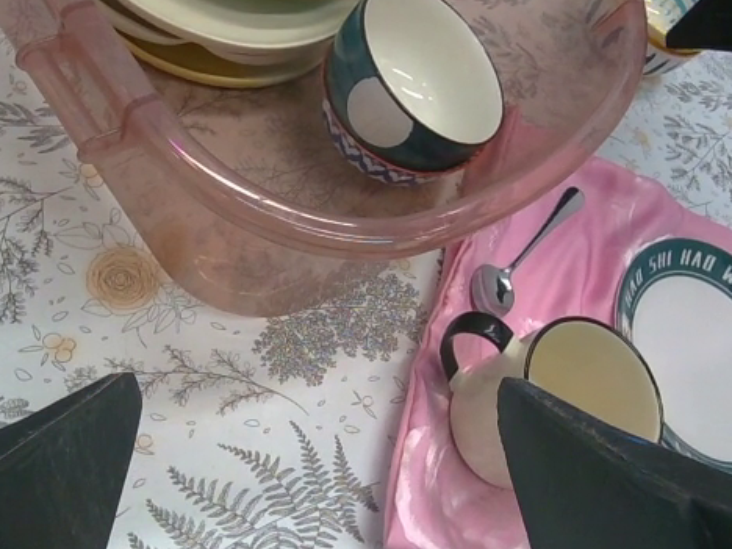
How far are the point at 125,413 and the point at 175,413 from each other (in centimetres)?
19.4

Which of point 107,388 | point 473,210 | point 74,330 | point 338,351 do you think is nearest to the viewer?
point 107,388

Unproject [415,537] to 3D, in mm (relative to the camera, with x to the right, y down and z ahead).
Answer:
(26, 137, 313)

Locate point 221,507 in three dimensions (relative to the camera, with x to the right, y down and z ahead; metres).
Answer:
(-0.076, 0.122, 0.310)

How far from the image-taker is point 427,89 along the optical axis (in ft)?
1.363

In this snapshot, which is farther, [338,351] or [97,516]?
[338,351]

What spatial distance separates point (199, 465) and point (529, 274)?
0.268m

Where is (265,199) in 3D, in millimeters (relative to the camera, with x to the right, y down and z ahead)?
(-35, -25, 210)

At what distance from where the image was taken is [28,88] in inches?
14.26

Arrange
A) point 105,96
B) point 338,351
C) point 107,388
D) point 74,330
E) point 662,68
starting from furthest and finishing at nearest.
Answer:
point 662,68 > point 338,351 > point 74,330 > point 105,96 > point 107,388

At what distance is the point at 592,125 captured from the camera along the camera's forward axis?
294 millimetres

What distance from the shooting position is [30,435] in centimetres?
9.6

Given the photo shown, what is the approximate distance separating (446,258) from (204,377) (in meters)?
0.183

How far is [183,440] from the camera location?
31.6 cm

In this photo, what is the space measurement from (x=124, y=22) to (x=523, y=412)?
1.082 feet

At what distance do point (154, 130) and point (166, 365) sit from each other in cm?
16.2

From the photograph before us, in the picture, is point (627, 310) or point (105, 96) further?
point (627, 310)

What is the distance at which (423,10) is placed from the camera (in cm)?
40.0

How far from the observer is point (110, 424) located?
0.126 m

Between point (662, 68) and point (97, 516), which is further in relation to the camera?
point (662, 68)

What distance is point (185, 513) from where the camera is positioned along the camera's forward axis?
0.301 meters

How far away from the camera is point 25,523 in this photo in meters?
0.089

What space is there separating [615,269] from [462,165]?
0.164 metres
